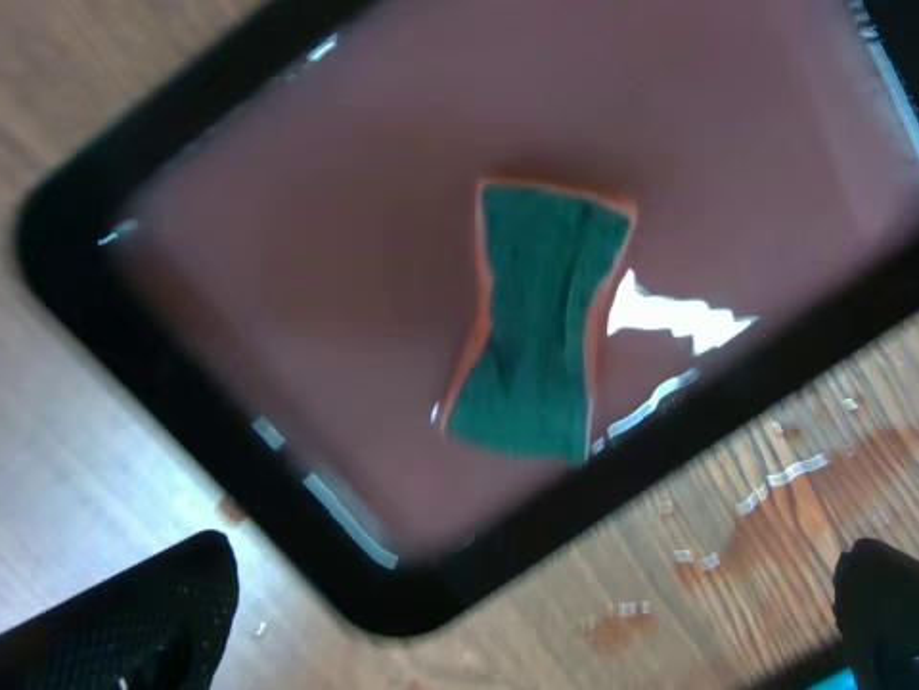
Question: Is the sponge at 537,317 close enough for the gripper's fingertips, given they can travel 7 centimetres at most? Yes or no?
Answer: no

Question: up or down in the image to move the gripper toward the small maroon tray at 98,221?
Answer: up

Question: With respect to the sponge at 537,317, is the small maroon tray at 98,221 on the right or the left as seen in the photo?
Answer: left

